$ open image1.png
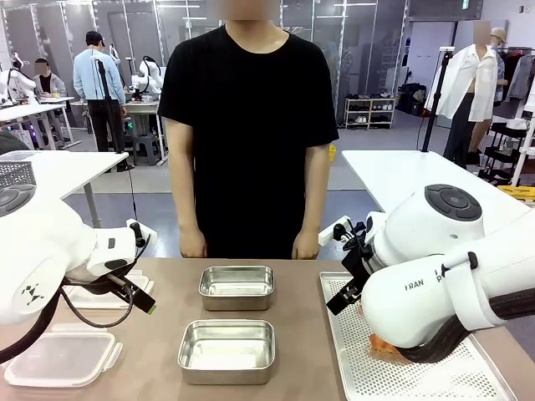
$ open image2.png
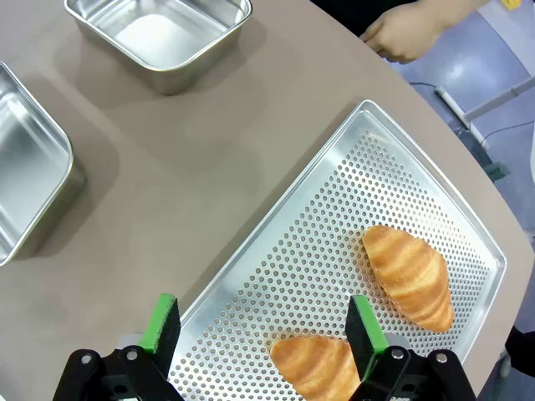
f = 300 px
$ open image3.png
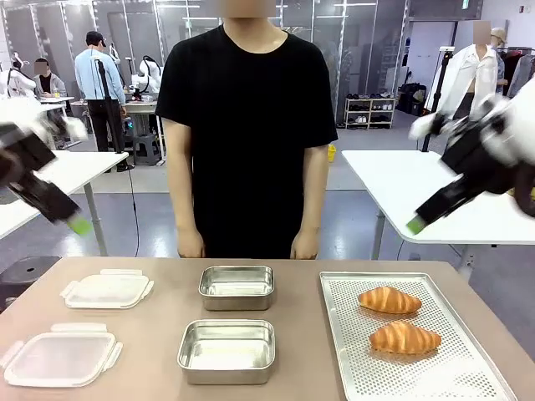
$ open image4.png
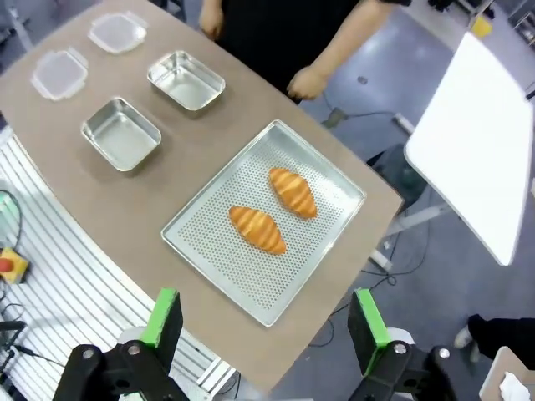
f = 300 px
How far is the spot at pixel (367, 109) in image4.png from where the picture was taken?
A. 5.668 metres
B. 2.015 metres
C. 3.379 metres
B
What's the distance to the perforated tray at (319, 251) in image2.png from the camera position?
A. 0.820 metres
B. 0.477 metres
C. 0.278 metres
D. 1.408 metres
C
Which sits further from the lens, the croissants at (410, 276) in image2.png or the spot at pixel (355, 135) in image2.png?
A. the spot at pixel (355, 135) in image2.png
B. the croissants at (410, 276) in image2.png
A
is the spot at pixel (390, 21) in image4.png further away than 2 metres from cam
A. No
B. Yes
B
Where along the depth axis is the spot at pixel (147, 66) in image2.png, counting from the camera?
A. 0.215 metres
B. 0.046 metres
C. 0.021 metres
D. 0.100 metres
A
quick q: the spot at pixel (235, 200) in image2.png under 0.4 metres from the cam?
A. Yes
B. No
A
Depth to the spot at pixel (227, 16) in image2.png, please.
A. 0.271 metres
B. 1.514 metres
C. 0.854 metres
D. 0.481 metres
A
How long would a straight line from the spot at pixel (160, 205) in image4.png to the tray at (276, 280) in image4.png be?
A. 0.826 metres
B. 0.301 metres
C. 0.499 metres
B
